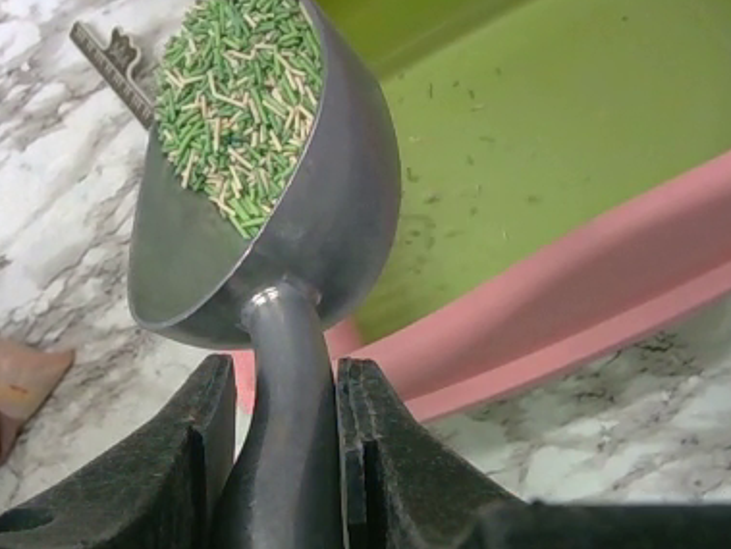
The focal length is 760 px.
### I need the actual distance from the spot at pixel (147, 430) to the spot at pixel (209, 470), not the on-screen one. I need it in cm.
1 cm

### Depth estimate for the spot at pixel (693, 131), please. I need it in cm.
45 cm

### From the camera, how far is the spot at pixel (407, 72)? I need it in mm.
521 mm

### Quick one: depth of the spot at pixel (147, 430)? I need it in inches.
4 in

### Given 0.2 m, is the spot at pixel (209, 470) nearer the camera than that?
yes

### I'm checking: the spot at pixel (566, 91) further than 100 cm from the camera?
no

